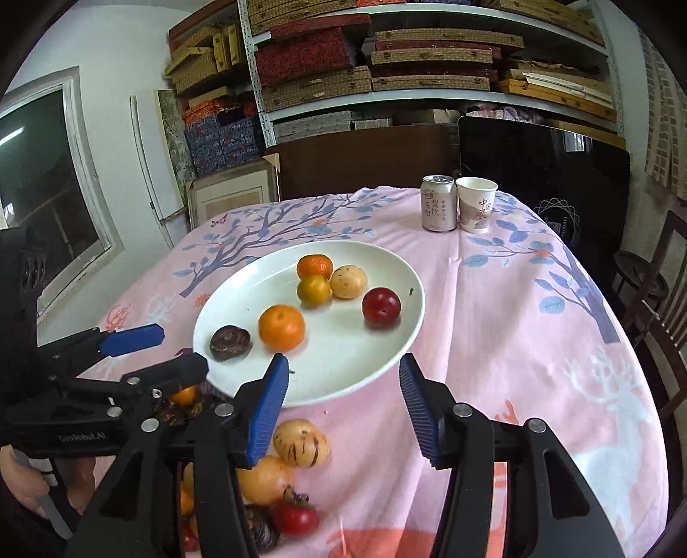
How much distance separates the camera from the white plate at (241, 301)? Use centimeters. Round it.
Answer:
33 centimeters.
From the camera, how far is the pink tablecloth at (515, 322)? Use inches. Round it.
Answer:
9 inches.
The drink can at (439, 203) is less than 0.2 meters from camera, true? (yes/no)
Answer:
No.
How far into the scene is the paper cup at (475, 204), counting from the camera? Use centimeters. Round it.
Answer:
37 centimeters.
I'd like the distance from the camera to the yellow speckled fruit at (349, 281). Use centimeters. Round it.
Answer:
30 centimeters.
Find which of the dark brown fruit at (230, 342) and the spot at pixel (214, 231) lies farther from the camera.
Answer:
The spot at pixel (214, 231).
